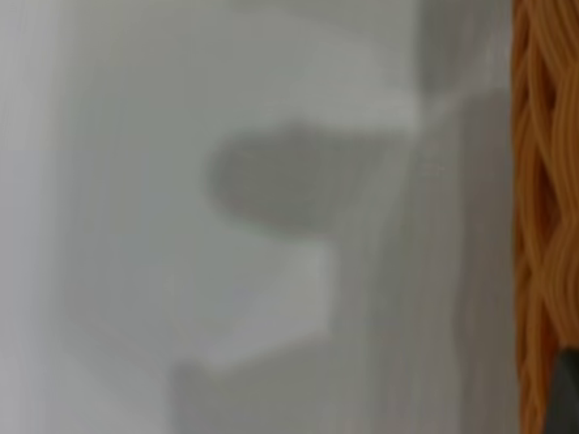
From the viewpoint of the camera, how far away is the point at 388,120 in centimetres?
24.1

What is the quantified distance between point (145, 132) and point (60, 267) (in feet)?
0.164

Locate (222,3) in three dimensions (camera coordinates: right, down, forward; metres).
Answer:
(-0.020, -0.065, 0.247)

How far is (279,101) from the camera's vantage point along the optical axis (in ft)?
0.804

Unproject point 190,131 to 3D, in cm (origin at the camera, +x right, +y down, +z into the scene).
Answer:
(-3.1, -2.6, 24.9)

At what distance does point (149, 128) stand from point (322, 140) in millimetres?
54

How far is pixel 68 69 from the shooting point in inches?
9.93

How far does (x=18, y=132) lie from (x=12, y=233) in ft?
0.103

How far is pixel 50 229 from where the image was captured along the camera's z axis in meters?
0.254

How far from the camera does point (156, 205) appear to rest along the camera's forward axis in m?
0.251

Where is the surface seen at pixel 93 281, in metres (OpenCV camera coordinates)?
(-0.061, 0.020, 0.253)

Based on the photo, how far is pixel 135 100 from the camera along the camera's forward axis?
0.250 meters

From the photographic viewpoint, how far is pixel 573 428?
10.6 centimetres

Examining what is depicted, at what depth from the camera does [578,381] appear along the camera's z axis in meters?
0.112

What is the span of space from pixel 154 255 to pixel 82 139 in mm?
42

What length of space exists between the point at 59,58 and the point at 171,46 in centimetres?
3.5

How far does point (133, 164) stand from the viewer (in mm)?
251
